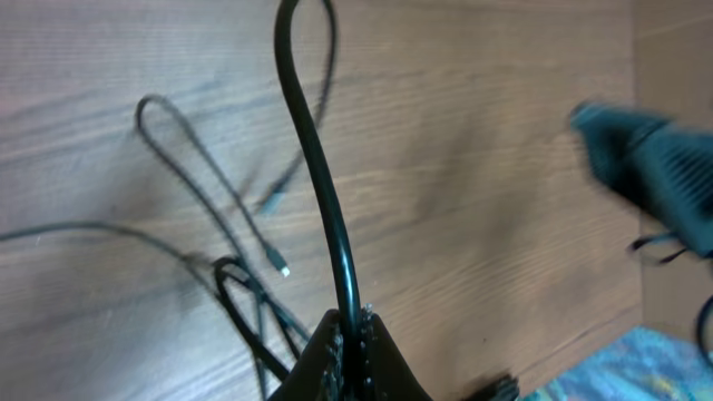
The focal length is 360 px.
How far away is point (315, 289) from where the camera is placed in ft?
1.42

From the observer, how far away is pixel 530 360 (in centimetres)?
62.1

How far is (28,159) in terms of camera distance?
307 mm

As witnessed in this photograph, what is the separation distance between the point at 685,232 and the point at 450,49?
37.7 centimetres

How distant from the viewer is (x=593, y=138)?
0.27m

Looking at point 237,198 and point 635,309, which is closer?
point 237,198

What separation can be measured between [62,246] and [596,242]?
80.6 centimetres

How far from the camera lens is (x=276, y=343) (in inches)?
16.39

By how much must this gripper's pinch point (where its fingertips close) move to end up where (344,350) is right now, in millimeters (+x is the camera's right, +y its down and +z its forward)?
(-2, 0, -14)

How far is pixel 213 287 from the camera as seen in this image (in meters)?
0.38

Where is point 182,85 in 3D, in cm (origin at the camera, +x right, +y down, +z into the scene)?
(-17.3, -11.5, 35.5)

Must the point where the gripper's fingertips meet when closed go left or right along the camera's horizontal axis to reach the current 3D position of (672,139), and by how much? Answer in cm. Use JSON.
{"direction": "right", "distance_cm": 17.3}

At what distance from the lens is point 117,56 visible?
330 millimetres

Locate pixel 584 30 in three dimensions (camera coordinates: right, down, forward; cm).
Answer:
(39.6, -29.8, 62.6)

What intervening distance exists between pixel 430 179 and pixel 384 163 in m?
0.08

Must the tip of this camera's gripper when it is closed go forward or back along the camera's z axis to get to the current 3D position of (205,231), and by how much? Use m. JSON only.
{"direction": "forward", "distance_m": 0.278}

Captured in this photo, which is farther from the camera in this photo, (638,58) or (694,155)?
(638,58)

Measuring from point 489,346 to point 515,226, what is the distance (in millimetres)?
196

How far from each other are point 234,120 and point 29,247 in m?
0.21

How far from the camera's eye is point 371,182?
0.46 m

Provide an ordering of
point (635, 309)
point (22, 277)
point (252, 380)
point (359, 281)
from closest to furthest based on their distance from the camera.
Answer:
point (22, 277) < point (252, 380) < point (359, 281) < point (635, 309)

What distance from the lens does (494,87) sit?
1.769 feet

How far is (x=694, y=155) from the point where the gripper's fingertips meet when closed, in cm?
21.9

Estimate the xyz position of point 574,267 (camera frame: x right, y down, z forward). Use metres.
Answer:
(0.396, 0.122, 0.657)

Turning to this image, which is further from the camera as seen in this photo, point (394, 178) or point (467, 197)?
point (467, 197)

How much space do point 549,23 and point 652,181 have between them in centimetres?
49.6

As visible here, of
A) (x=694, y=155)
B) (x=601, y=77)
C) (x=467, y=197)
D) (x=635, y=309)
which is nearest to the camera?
(x=694, y=155)
